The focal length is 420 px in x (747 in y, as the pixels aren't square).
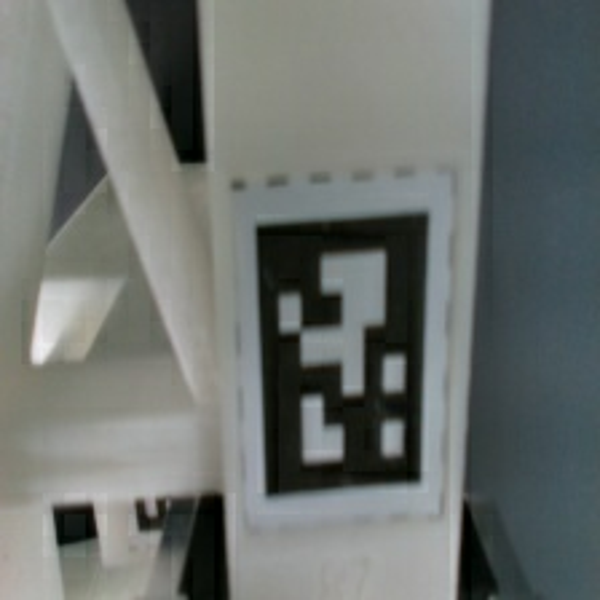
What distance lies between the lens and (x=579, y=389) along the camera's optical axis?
8.32 inches

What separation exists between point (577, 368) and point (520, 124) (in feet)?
0.260

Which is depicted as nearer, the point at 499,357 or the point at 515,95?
the point at 515,95

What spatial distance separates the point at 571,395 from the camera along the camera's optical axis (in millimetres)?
212

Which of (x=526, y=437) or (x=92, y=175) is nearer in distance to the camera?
(x=92, y=175)

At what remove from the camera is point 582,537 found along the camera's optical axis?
233 millimetres

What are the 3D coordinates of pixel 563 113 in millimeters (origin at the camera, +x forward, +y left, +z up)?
(179, -109, 43)

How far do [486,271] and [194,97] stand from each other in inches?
5.41

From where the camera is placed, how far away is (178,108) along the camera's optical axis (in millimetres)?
177

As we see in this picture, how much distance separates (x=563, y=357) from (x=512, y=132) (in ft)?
0.238

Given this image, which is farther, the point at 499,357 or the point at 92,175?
the point at 499,357

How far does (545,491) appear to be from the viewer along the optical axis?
0.226 meters

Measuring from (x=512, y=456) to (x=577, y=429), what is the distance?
33 millimetres

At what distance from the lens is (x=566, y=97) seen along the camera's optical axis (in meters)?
0.177

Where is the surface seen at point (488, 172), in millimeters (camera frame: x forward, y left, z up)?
(185, -80, 30)

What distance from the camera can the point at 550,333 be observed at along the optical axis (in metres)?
0.204

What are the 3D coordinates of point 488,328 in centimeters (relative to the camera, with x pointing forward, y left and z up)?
(20.3, -8.8, -0.9)

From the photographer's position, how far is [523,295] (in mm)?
199

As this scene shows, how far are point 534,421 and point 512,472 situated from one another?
0.019m

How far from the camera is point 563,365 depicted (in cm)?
20.8

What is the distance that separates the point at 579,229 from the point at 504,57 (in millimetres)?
59
